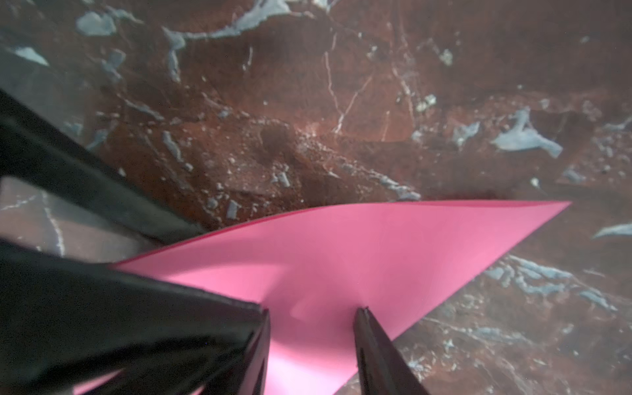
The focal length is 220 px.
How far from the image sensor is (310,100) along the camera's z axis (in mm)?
81

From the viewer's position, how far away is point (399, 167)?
0.085m

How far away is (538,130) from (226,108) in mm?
115

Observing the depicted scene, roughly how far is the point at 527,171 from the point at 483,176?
1.7cm

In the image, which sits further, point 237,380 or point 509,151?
point 509,151

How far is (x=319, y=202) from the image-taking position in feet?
0.288

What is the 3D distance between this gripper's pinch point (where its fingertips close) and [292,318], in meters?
0.008

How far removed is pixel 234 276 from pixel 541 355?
14.1 cm

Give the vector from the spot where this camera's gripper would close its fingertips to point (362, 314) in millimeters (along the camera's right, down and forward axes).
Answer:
(20, -6, -7)

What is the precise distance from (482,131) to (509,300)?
69 millimetres

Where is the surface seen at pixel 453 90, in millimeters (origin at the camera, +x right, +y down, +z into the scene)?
(51, -35, 80)

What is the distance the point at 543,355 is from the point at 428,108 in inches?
4.65

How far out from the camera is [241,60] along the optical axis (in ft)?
0.257

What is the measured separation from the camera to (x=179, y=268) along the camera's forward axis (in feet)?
0.285

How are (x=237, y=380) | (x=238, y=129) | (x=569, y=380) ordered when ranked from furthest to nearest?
1. (x=569, y=380)
2. (x=238, y=129)
3. (x=237, y=380)

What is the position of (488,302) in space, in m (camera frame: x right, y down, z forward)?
(0.077, 0.044, 0.096)

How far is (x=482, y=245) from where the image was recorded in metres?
0.085

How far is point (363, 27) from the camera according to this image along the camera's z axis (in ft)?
0.250

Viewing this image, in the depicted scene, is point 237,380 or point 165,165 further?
point 165,165

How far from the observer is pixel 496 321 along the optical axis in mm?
98

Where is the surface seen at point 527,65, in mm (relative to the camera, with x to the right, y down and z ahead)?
(77, -42, 78)

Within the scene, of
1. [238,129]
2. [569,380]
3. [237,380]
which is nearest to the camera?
[237,380]

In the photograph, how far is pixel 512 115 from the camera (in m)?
0.081

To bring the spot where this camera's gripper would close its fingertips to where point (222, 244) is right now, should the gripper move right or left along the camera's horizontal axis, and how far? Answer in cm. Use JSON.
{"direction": "left", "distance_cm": 3.6}

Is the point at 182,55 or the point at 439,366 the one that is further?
the point at 439,366

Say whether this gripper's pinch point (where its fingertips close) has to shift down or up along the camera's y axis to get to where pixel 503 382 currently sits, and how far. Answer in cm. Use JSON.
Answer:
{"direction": "down", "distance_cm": 3.2}

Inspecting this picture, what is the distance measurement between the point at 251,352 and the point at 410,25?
11.4cm
